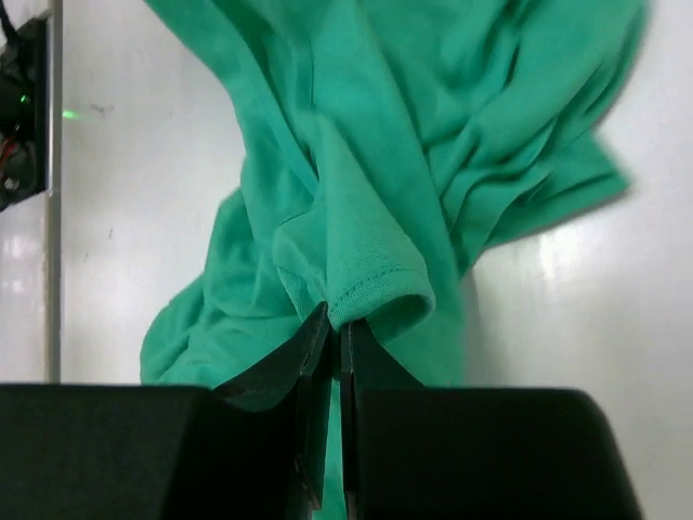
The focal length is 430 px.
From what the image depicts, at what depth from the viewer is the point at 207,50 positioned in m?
0.241

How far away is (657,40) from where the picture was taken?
0.616 feet

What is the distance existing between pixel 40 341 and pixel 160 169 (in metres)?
0.221

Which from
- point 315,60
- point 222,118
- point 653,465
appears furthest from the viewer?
point 222,118

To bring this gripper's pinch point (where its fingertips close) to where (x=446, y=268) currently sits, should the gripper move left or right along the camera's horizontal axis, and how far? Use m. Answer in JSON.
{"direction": "right", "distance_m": 0.047}

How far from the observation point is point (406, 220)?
0.189 m

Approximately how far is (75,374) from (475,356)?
369 mm

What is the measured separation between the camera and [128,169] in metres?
0.372

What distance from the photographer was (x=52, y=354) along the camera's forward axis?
40.3cm

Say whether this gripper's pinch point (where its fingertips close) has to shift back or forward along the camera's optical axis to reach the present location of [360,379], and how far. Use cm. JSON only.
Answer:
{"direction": "back", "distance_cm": 6.9}

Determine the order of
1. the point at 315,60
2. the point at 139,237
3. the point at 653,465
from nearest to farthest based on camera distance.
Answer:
the point at 653,465 → the point at 315,60 → the point at 139,237

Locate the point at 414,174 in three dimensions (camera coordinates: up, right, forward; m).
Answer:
(0.036, 0.026, 0.189)

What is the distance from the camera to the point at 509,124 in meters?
0.181

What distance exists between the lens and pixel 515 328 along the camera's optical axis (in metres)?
0.208

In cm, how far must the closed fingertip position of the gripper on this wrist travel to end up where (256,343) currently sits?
8.0

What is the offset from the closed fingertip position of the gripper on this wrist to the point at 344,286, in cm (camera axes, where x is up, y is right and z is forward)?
(1.0, 0.2, -1.6)

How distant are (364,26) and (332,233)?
121 millimetres

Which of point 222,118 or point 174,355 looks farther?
point 222,118

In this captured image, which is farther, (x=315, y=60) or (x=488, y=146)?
(x=315, y=60)

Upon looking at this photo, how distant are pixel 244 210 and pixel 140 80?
0.219 m

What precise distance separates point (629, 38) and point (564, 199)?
3.04 inches

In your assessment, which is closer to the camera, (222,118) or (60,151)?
(222,118)

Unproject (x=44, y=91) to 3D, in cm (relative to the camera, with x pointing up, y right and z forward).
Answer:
(17.6, -33.1, 44.6)

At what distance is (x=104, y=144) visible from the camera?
15.45 inches

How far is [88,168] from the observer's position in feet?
1.321

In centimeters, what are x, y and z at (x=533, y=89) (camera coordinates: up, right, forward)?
(7.3, 7.7, 18.3)

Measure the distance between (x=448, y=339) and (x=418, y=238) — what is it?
0.048 m
